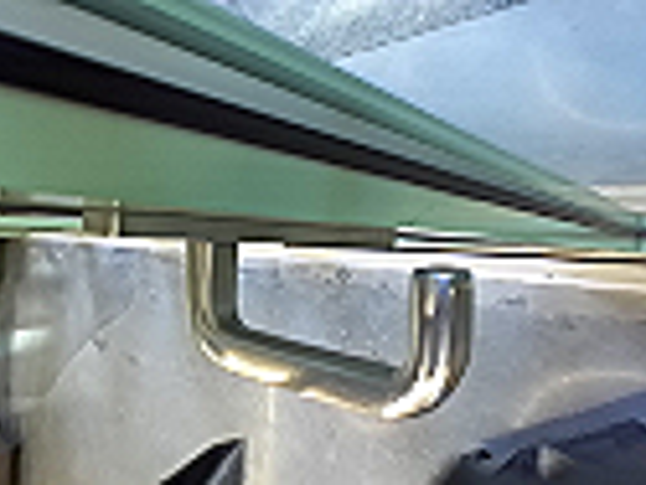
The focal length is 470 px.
Q1. which of point (457, 69) and point (638, 245) does the camera see from farther away
A1. Point (457, 69)

Q2. From this vantage point, how far off is point (519, 90)?
A2. Approx. 1156 mm

Q3. Of point (121, 389) and point (85, 33), which has the smaller depth?
A3. Point (85, 33)

Q4. Tell me how far into the scene point (317, 198) sits, measured from the camera.
A4. Approx. 188 mm

Q5. the depth at point (457, 425)?
A5. Approx. 1235 mm

Q6. What is the true 3D distance from point (519, 90) to point (121, 389)?
A6. Approx. 2316 mm

